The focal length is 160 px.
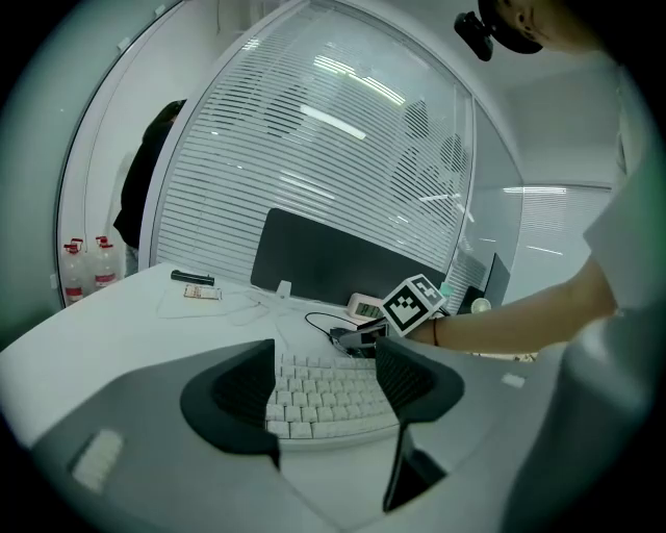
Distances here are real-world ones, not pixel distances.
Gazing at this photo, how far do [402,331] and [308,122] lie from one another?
2.115 ft

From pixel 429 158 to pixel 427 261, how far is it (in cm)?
49.6

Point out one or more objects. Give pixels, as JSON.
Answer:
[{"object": "keyboard", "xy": [311, 411]}]

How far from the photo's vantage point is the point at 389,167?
538mm

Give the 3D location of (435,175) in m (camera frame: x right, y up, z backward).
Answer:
(0.501, 0.433, -0.614)

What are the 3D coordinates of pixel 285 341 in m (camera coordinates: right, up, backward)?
(-0.091, -0.154, -0.290)

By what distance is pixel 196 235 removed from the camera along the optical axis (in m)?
0.393

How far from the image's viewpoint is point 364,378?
0.219 metres

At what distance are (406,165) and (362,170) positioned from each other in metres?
0.222

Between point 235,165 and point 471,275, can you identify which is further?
point 471,275

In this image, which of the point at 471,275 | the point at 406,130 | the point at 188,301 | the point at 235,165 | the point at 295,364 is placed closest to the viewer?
the point at 295,364

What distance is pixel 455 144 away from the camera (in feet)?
2.041

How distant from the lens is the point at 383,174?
0.537 m

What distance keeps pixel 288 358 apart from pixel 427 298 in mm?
229

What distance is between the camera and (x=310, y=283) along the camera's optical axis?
0.483 meters

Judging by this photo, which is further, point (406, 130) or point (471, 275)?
point (471, 275)

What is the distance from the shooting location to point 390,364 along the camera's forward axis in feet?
0.248

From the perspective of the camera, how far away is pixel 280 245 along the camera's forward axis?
16.88 inches
